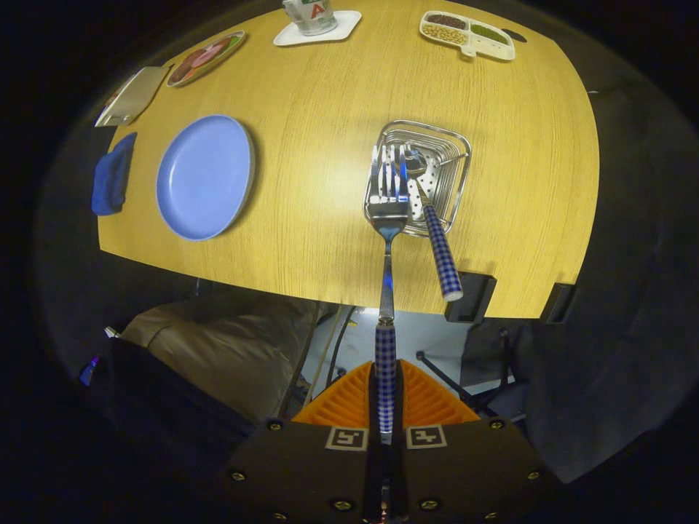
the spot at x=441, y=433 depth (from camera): 5.6cm
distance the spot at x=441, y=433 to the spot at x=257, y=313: 51.0cm
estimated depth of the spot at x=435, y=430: 5.8cm
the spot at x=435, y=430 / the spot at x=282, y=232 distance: 30.3cm
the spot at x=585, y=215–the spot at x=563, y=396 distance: 61.5cm
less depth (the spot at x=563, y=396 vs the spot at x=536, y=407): the spot at x=563, y=396
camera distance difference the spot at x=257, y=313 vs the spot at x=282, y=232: 18.8cm
